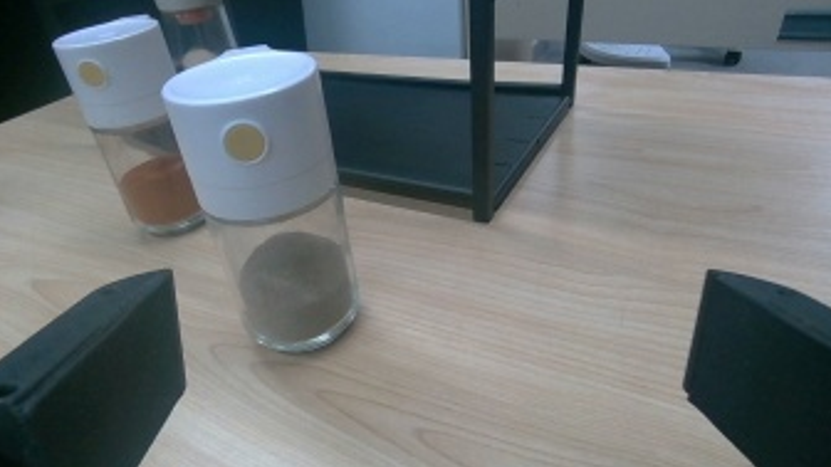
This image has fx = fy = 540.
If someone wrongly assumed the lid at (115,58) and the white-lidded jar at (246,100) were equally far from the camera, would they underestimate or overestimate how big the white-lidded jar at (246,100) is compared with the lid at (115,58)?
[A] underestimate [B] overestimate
[B] overestimate
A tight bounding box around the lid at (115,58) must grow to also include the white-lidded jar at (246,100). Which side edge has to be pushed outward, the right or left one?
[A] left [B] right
[B] right
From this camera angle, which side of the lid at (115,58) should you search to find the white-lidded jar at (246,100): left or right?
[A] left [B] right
[B] right
